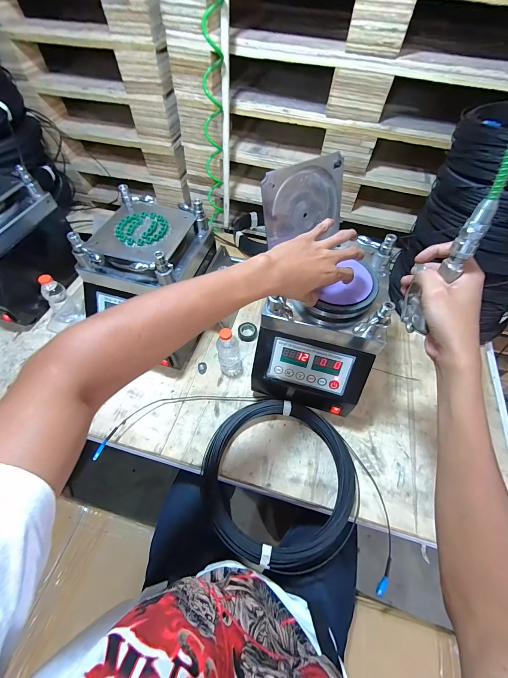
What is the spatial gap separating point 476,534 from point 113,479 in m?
1.42

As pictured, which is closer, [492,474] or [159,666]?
[159,666]

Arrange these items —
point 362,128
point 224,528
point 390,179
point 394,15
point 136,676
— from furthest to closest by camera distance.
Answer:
point 390,179
point 362,128
point 394,15
point 224,528
point 136,676

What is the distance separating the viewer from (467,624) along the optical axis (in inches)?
10.20

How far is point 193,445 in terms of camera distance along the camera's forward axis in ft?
1.97

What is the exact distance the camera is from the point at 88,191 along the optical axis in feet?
3.84

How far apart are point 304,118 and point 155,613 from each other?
40.05 inches

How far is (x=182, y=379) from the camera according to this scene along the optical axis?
0.68m

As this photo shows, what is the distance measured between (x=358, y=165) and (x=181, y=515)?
1012 mm

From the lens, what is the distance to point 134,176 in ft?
3.45

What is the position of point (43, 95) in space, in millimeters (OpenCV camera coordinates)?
(-694, -800, 913)

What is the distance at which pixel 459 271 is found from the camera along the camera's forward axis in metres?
0.31

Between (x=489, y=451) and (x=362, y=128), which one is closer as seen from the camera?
(x=489, y=451)

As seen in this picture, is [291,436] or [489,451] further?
[291,436]

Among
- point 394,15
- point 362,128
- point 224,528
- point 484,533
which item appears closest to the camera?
point 484,533

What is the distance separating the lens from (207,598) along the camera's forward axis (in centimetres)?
29.8

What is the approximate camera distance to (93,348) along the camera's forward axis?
9.05 inches

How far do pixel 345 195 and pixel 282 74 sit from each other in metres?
0.39

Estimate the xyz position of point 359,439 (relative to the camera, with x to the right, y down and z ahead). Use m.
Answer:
(0.234, 0.223, 0.613)

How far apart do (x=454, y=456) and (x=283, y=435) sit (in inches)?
14.34

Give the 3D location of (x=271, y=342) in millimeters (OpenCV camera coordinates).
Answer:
(35, 6, 541)

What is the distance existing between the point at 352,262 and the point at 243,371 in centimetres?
35.6

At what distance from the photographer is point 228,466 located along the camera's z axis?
22.80 inches
